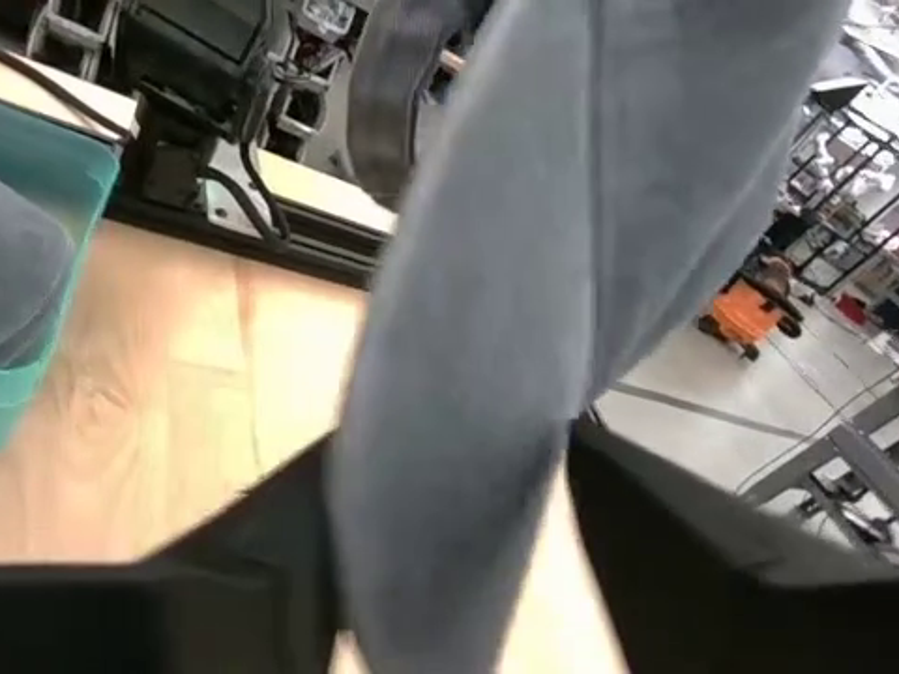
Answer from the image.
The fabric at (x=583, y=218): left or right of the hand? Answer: I'd say right.
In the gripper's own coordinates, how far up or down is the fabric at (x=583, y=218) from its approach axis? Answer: Nudge it 4.2 centimeters up.
